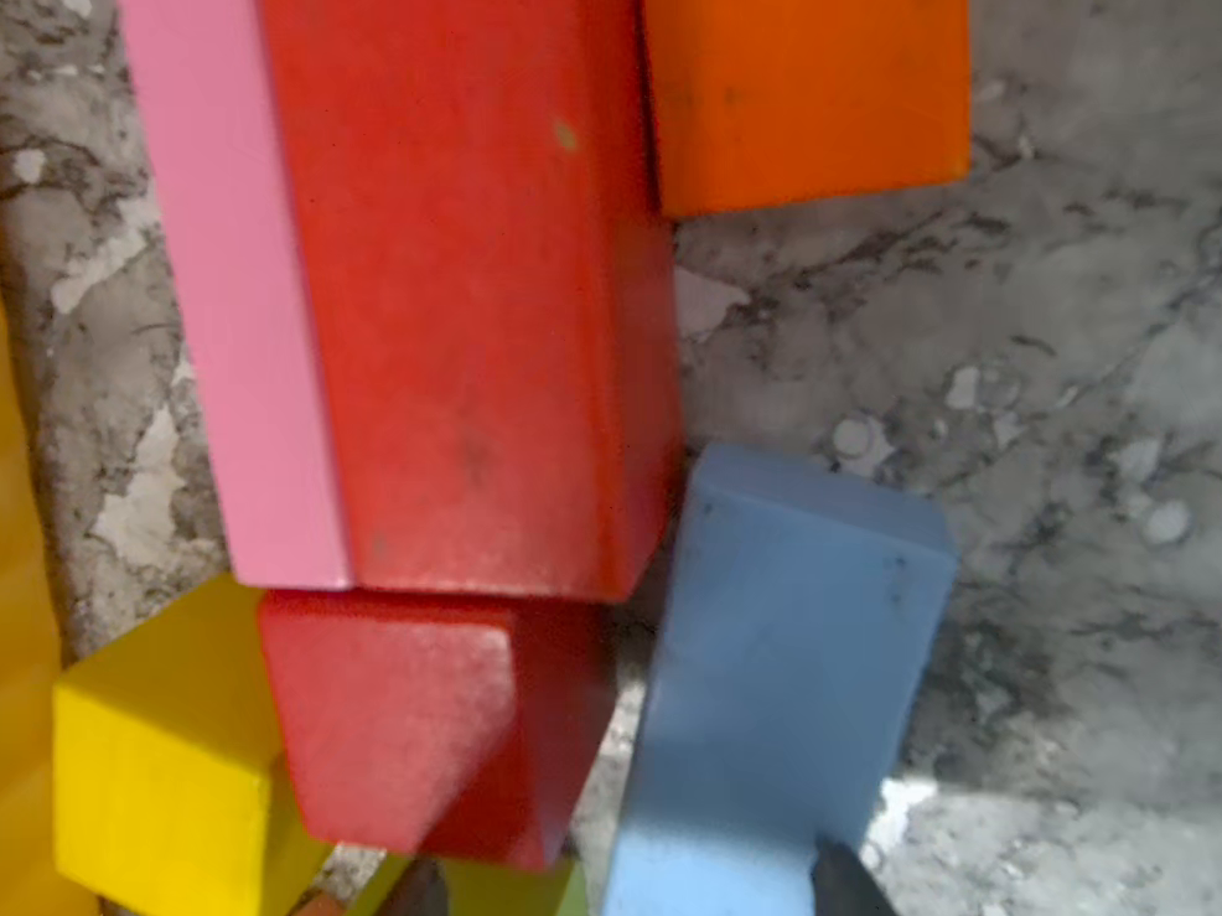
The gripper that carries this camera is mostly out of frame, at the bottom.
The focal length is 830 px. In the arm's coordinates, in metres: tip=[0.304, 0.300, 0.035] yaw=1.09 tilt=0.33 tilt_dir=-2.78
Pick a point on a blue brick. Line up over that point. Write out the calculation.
Blue brick: pixel (773, 688)
Where the gripper would land: (653, 858)
Error right in the picture ≈ 0.013 m
Error up in the picture ≈ 0.025 m
Picture right, in the arm's axes = (cos(yaw), sin(yaw)) = (cos(1.09), sin(1.09)) = (0.462, 0.887)
Picture up, in the arm's axes = (-sin(yaw), cos(yaw)) = (-0.887, 0.462)
Move = error right × picture right + error up × picture up = 0.013 × (0.462, 0.887) + 0.025 × (-0.887, 0.462) = (-0.016, 0.023) m
Target = tip + move = (0.304, 0.300) + (-0.016, 0.023) = (0.288, 0.323) m
Length of the move = √((-0.016)² + 0.023²) = 0.028 m
Lined up to begin with (within 0.02 m)? 0.028 ≥ 0.02, so no
